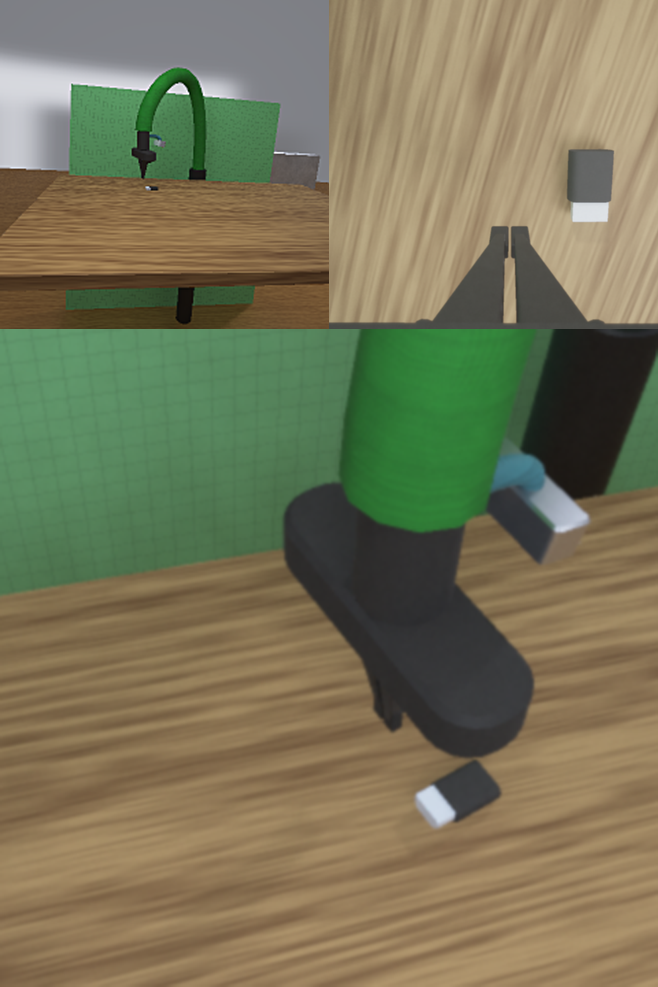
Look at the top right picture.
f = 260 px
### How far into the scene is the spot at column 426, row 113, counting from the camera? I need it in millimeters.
Approximately 159 mm

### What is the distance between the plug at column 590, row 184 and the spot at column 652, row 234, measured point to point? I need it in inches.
Approximately 2.4 in

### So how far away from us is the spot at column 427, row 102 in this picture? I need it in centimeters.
Approximately 15.8 cm

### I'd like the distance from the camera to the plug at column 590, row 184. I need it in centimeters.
Approximately 14.7 cm

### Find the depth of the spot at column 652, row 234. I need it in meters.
Approximately 0.162 m

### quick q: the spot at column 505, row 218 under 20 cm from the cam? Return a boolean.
True

